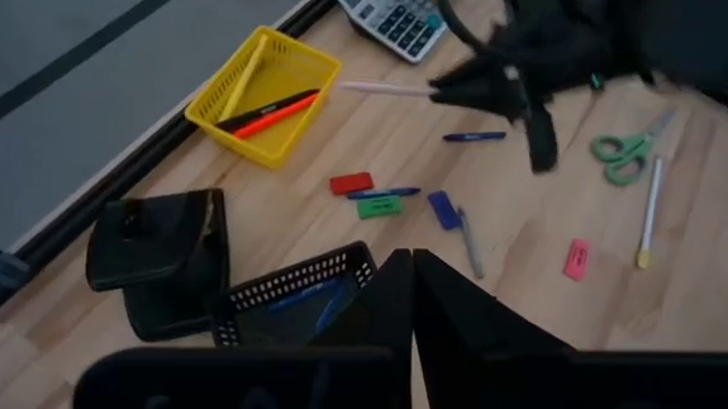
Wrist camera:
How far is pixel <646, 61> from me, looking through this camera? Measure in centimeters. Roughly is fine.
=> 24 centimeters
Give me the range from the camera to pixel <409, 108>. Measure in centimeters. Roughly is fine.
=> 54 centimeters
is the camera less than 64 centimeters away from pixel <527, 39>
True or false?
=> True
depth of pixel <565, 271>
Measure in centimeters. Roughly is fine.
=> 47 centimeters
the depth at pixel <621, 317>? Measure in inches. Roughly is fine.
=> 18 inches
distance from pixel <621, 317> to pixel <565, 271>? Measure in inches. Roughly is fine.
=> 3 inches
